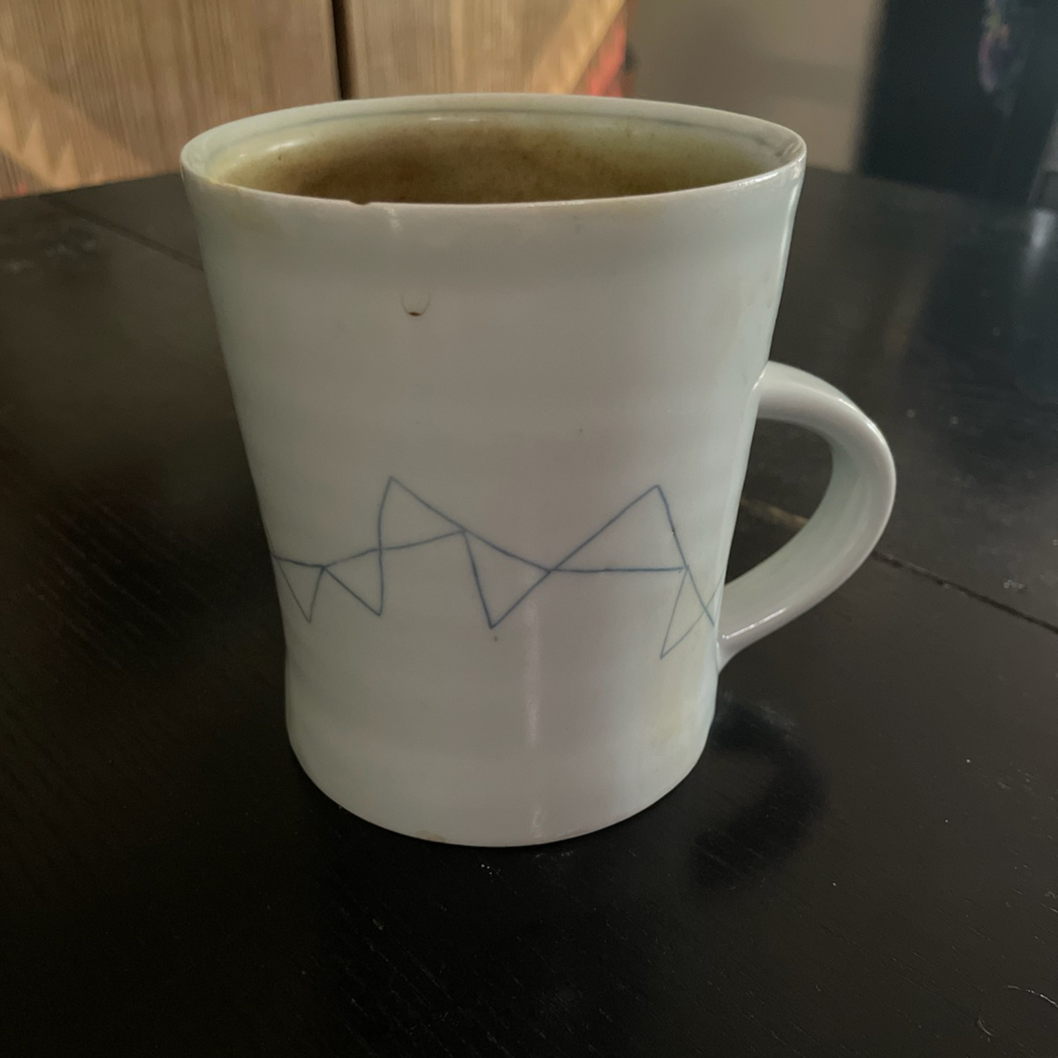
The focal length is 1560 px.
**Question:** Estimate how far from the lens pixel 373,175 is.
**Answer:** 265 millimetres

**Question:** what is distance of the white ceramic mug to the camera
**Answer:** 206 millimetres

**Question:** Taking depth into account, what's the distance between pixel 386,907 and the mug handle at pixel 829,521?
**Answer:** 95 millimetres

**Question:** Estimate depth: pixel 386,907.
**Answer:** 226 millimetres

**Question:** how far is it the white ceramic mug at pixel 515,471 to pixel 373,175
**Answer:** 83 millimetres

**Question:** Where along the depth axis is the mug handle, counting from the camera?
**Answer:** 258 millimetres

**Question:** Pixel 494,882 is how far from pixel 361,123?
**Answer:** 124 millimetres

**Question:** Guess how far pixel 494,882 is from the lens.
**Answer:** 231 millimetres

